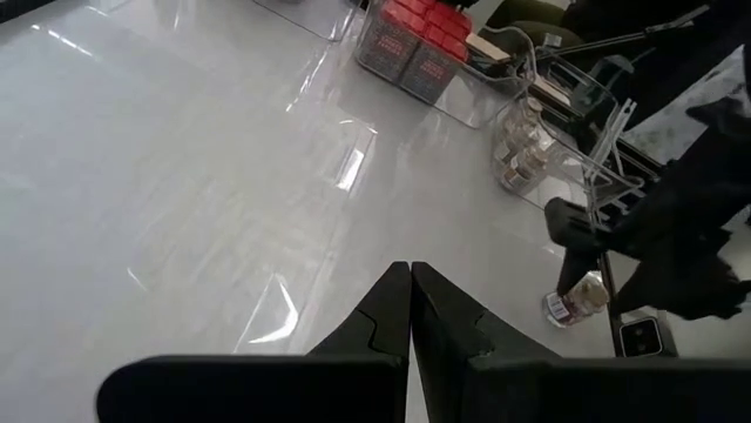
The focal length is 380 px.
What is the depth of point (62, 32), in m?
0.360
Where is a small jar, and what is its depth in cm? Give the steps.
Pixel: (567, 309)
Edges: (547, 317), (603, 287)
Apparent size = √((603 − 547)² + (317 − 287)²) = 64 px
True size ≈ 7.0 cm
Distance from the camera = focal length × true size / apparent size = 380 × 7.0 / 64 = 41.6 cm
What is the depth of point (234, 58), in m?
0.442
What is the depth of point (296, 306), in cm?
31.5
